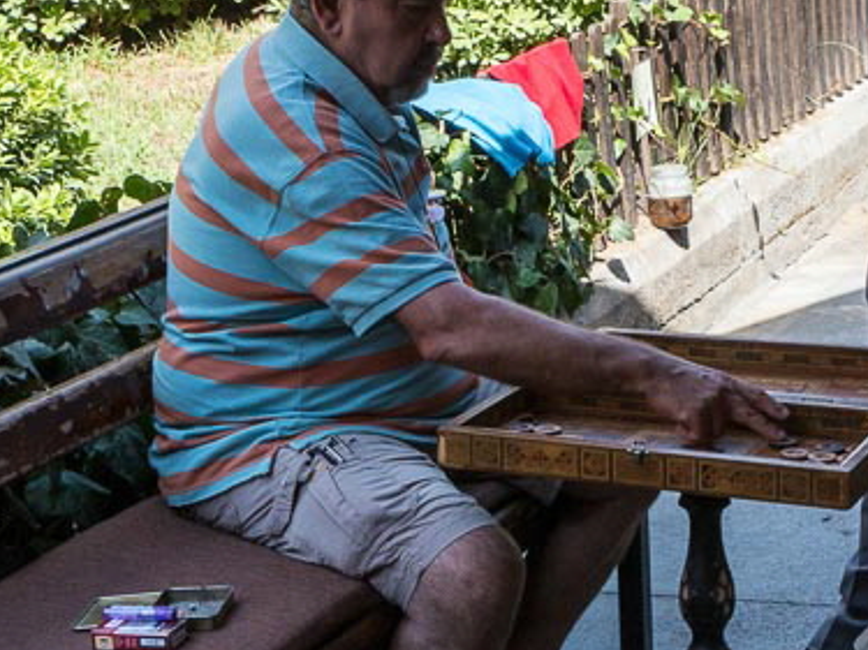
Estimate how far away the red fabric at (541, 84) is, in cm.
610.2
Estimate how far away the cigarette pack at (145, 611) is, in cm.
306.6
